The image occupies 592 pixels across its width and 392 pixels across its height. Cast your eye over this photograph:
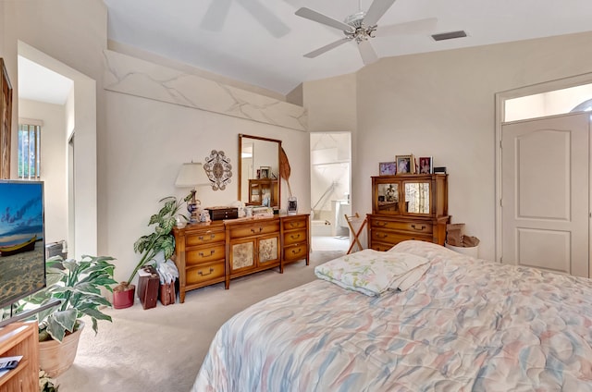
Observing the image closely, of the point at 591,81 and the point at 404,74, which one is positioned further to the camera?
the point at 404,74

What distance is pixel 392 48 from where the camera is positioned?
13.3 ft

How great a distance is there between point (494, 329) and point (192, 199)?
10.0ft

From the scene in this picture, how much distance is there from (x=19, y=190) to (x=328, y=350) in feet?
5.11

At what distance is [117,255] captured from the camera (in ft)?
9.57

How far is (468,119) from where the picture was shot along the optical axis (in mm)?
3730

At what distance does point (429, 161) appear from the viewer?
4008 millimetres

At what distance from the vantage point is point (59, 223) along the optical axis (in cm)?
391

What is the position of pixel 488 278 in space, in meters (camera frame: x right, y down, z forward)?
(1.15, 0.49, 1.68)

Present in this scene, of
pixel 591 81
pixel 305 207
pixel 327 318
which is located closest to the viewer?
pixel 327 318

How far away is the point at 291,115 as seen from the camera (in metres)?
4.54

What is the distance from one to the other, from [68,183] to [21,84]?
122 cm

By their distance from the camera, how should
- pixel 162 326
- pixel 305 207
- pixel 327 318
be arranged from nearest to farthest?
1. pixel 327 318
2. pixel 162 326
3. pixel 305 207

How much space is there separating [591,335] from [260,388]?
1.29 m

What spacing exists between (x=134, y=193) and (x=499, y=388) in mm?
3250

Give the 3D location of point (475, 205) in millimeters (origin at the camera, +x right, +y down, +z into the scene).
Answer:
(2367, 128, 3697)

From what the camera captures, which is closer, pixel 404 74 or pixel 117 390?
pixel 117 390

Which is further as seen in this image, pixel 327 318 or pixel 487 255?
pixel 487 255

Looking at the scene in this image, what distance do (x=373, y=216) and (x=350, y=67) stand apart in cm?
242

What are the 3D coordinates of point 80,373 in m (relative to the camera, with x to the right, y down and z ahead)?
(-1.41, 1.16, 1.83)

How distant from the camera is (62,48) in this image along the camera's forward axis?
2.29 meters

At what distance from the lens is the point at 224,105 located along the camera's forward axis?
147 inches

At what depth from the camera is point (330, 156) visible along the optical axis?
7621mm
